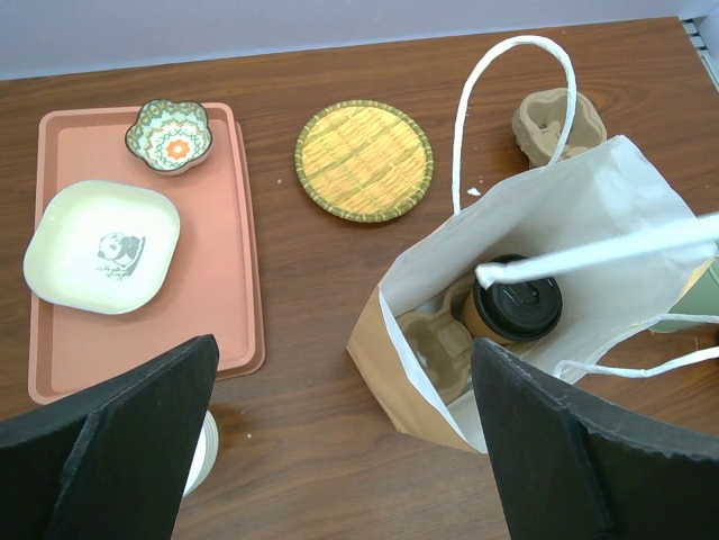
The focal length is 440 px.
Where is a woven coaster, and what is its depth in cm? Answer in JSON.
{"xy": [363, 154], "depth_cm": 58.1}
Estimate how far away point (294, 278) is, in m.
0.531
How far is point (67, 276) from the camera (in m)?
0.473
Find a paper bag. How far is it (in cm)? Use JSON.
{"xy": [602, 194], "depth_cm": 34.1}
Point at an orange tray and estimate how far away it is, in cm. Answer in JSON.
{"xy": [208, 295], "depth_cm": 49.8}
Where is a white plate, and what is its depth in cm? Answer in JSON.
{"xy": [98, 255], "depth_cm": 49.2}
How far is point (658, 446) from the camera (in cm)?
6.4
